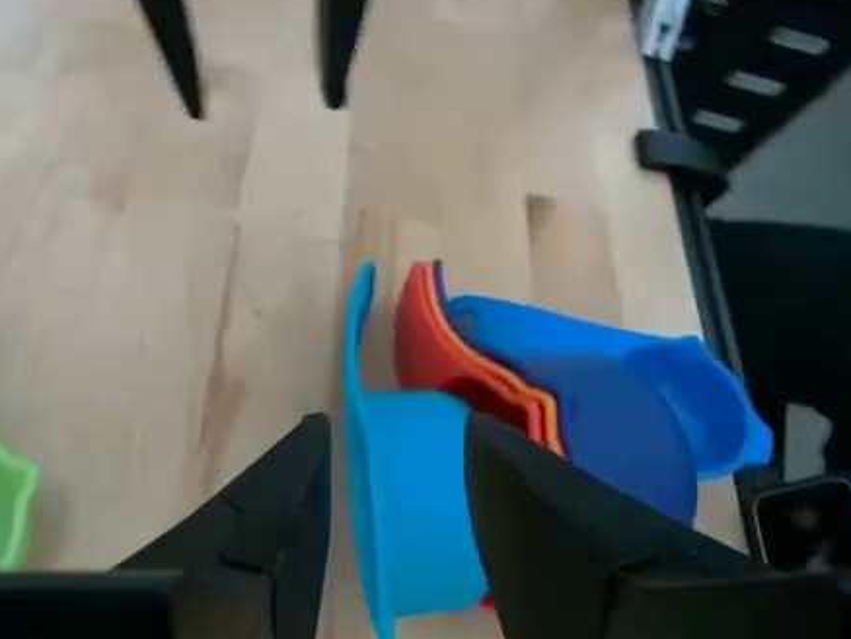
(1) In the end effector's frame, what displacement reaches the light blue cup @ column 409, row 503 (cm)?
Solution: 0.7 right, then 4.4 down, then 5.0 forward
